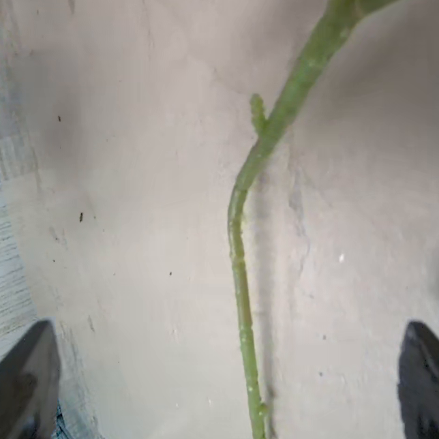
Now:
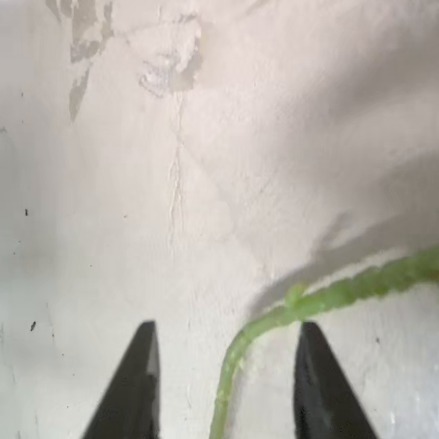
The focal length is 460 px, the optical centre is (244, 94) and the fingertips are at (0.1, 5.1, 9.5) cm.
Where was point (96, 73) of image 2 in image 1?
out of view
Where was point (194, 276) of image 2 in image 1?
[172, 105]
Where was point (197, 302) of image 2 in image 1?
[178, 126]
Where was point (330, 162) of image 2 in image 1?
out of view
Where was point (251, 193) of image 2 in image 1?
[195, 5]
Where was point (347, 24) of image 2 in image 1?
out of view
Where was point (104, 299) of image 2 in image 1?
[120, 161]
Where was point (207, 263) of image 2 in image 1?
[177, 88]
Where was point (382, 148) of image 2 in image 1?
out of view
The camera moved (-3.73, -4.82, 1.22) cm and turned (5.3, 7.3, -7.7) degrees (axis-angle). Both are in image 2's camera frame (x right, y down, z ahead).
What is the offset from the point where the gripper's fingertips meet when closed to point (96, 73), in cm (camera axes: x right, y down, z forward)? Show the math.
Same point in image 1: out of view, so can't triangulate
Depth by eye ≈ 22.5 cm
Right of the camera = (x - centre x) · depth / focal length = (96 - 244) · 22.5 / 460 = -7.2 cm
Down from the camera = (y - centre y) · depth / focal length = (73 - 94) · 22.5 / 460 = -1.0 cm
Offset = (right, down, depth) - fingertips = (-7.2, -1.0, 22.5) - (0.1, 5.1, 9.5) = (-7.3, -6.1, 13.0) cm
Between the fingers? no
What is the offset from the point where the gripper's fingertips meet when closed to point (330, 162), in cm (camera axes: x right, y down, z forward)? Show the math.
Same point in image 1: out of view, so can't triangulate
Depth by eye ≈ 12.7 cm
Right of the camera ≈ 2.4 cm
Down from the camera ≈ 1.7 cm
Offset = (right, down, depth) - fingertips = (2.4, 1.7, 12.7) - (0.1, 5.1, 9.5) = (2.3, -3.4, 3.2) cm
Between the fingers? no
